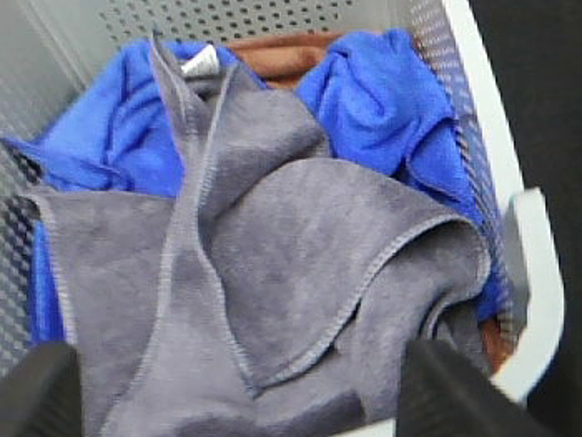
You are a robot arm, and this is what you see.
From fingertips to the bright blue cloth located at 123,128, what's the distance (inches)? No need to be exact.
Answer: That's about 16 inches.
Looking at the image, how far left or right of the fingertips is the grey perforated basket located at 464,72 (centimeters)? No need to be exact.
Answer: Close to 10 centimeters right.
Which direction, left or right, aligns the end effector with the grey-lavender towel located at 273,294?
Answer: My answer: right.
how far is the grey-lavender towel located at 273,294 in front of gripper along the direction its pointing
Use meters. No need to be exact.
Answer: Looks like 0.24 meters.
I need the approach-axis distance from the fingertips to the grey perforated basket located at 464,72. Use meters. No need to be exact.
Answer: About 0.25 meters along the axis.
